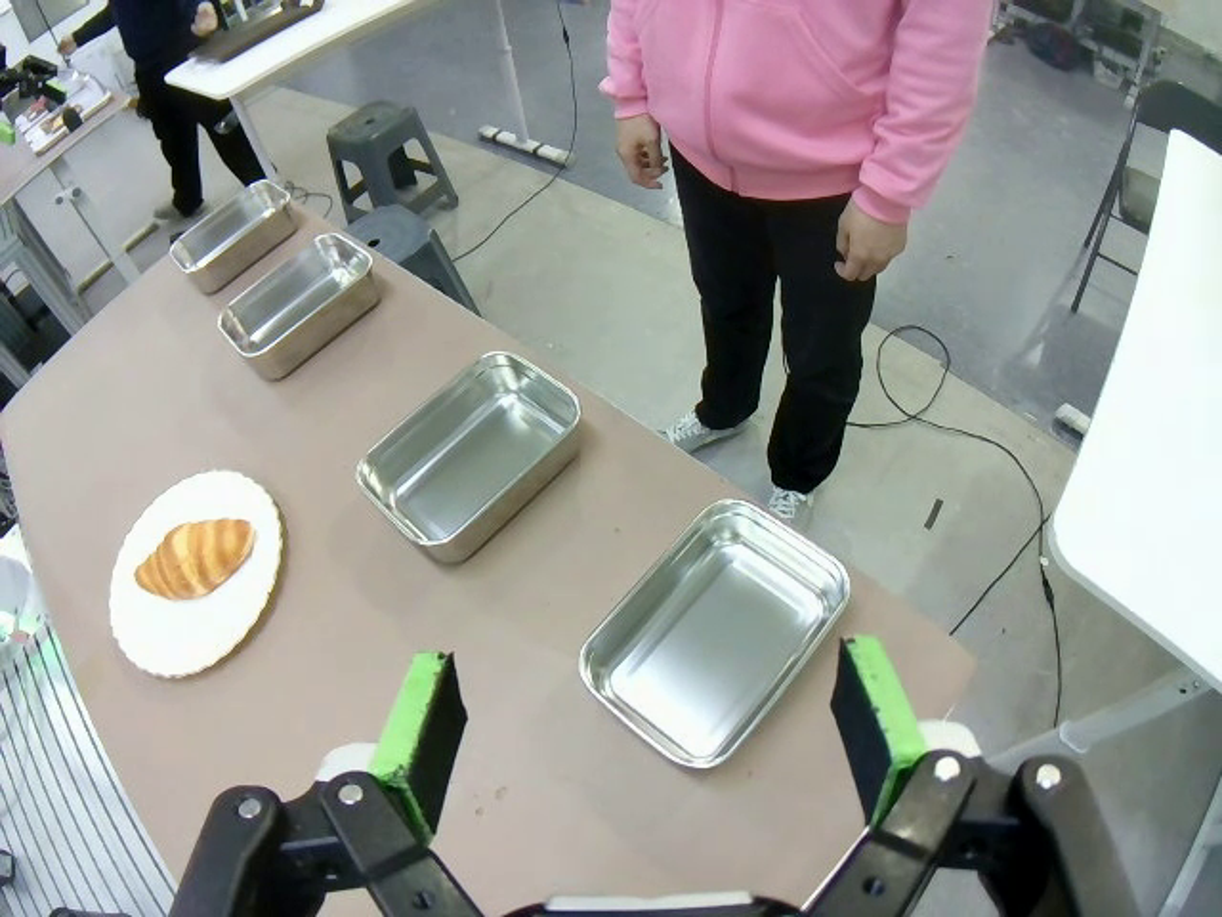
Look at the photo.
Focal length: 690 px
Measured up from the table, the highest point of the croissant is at 0.048 m.
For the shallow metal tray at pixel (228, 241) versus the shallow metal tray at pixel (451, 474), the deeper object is the shallow metal tray at pixel (228, 241).
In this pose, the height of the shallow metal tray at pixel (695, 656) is 0.048 m.
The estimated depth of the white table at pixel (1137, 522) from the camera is 0.528 m.
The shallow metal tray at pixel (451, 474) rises 0.053 m from the table.
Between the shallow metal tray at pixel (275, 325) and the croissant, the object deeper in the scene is the shallow metal tray.
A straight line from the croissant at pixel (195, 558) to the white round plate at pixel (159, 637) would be 0.092 m long.
